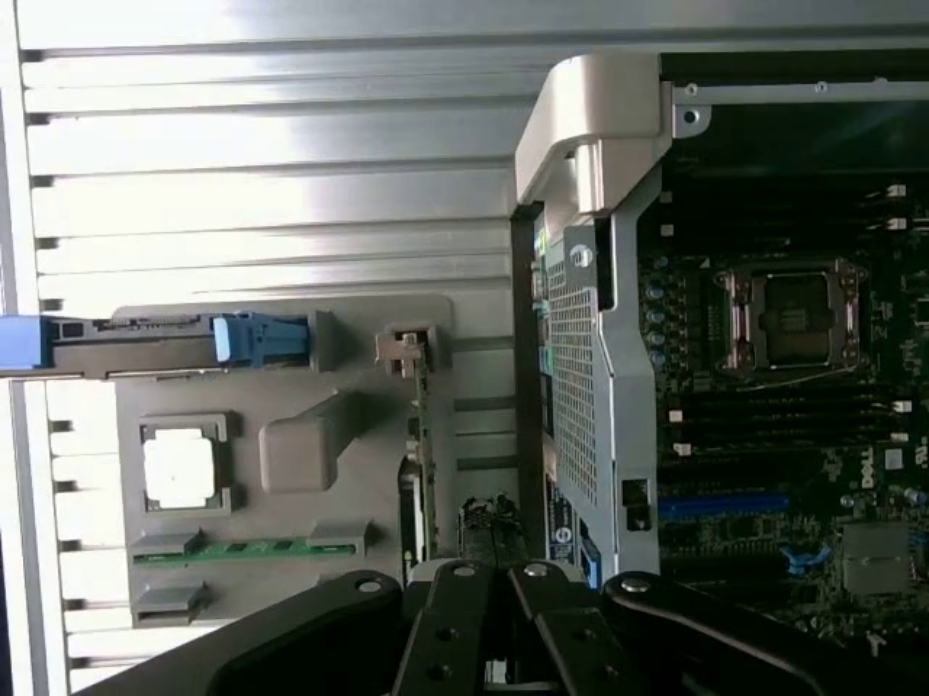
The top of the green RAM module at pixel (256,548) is 31 mm above the table.
